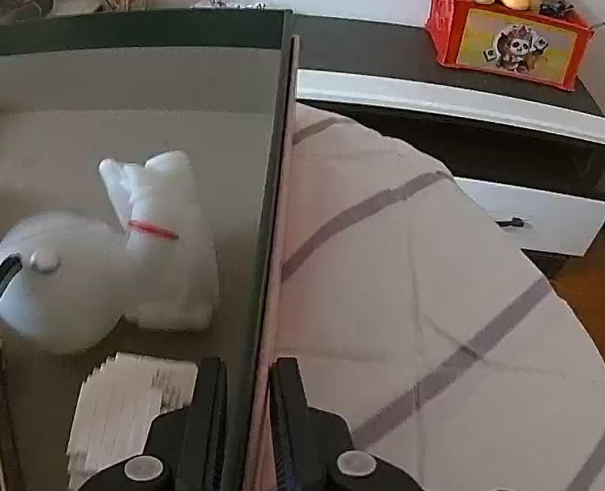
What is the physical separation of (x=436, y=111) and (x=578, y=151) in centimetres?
34.5

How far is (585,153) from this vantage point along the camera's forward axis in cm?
86.9

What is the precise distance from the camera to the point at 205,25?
19.8 centimetres

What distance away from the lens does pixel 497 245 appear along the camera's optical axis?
0.607 feet

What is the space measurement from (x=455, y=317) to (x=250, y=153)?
0.11m

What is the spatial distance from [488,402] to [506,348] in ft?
0.07

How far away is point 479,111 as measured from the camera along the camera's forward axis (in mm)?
825

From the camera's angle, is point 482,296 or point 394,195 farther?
point 394,195

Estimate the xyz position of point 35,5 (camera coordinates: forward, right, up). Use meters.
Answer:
(0.940, -0.616, 0.579)

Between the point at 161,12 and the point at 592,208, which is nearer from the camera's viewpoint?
the point at 161,12

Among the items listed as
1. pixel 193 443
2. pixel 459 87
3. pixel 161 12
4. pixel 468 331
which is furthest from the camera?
pixel 459 87

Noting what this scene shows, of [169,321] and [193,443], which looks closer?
[193,443]

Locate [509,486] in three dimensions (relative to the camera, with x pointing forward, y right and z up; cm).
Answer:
(12.3, 6.3, -7.0)

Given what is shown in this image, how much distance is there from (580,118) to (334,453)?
1.00m

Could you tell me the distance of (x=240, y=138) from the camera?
0.22 meters

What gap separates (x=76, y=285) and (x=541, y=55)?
3.365 ft

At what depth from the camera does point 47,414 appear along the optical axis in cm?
12.5

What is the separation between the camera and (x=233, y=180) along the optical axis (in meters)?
0.20

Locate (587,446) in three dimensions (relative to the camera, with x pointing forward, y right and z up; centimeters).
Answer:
(13.1, 9.4, -6.4)

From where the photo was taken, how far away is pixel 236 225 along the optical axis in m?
0.18

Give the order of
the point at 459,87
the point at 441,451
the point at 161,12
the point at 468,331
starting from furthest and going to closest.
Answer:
the point at 459,87, the point at 161,12, the point at 468,331, the point at 441,451

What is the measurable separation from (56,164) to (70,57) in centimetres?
5.5

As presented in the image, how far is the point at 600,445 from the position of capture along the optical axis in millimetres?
131
